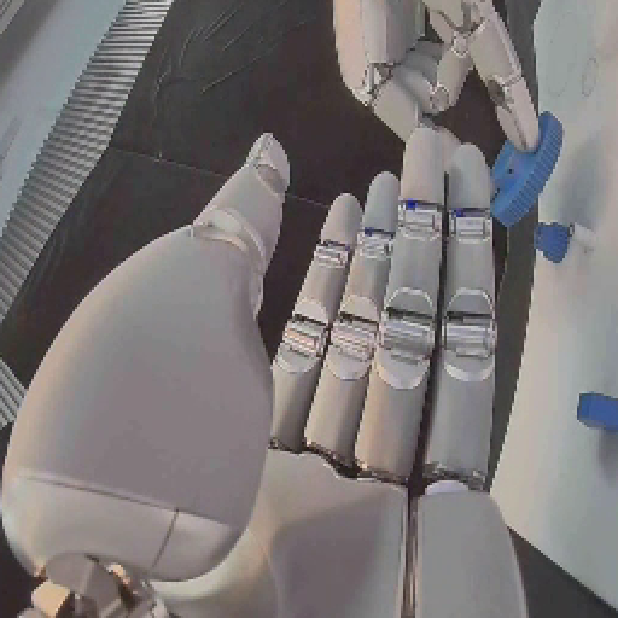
* **the spot at pixel (97, 32) depth beyond the spot at pixel (286, 44):** 386 millimeters.
* **distance camera to the spot at pixel (182, 39):** 1039 millimeters.
* **depth reading for the spot at pixel (8, 8):** 1074 millimeters.
* **the spot at pixel (47, 189) z-depth:** 1172 millimeters.
